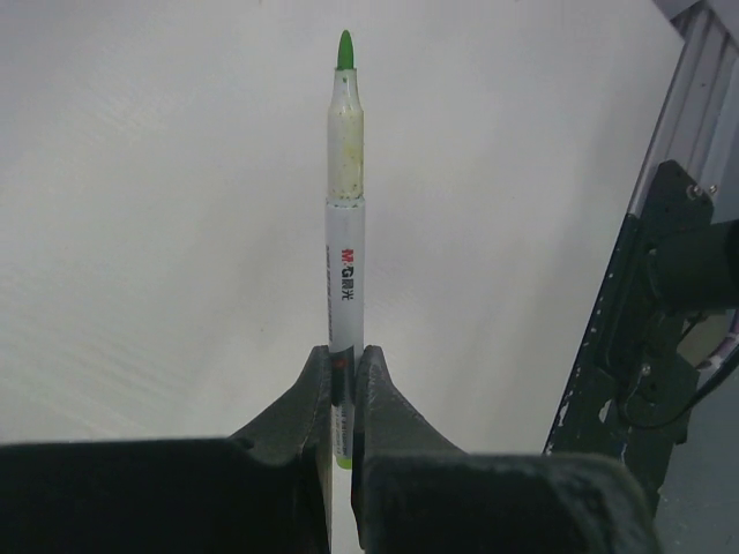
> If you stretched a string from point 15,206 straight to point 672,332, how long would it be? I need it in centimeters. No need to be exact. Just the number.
43
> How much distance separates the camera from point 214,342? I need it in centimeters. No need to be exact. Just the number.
21
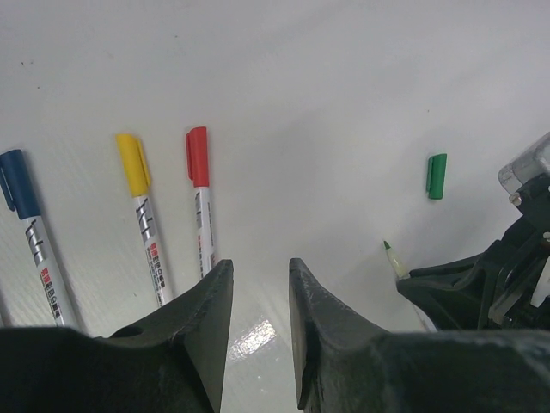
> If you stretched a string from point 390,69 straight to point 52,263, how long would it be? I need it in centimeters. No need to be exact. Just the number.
30
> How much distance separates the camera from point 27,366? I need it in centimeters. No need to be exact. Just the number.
3
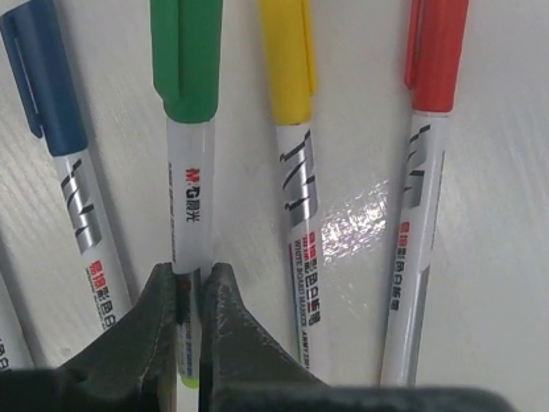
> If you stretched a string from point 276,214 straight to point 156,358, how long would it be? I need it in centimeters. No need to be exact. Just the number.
8
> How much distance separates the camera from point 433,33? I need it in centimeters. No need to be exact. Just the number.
14
